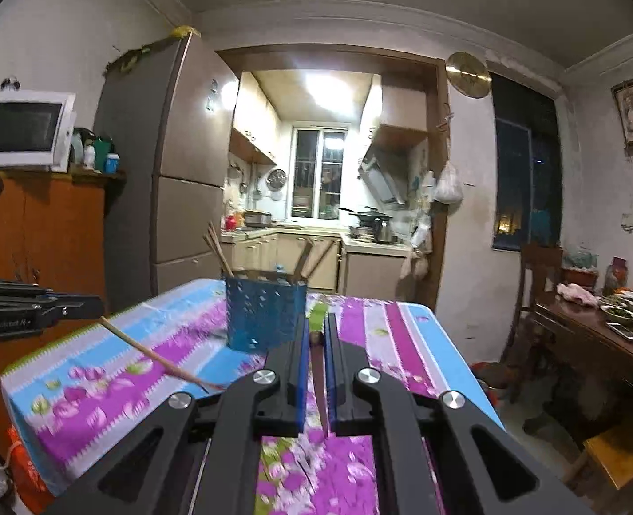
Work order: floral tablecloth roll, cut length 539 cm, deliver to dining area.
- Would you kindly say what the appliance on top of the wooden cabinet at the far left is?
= A white microwave
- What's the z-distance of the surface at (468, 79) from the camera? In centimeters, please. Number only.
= 134
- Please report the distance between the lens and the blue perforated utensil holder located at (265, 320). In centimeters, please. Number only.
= 45
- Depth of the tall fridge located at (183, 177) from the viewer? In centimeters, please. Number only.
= 106
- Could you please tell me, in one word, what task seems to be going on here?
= Tidying
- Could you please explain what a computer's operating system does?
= It manages the computer's hardware and lets other programs run on it.
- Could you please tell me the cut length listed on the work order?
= 539 cm
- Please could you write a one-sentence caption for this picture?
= A gripper reaches over a colorful floral tablecloth toward a blue basket of sticks, with a kitchen behind.
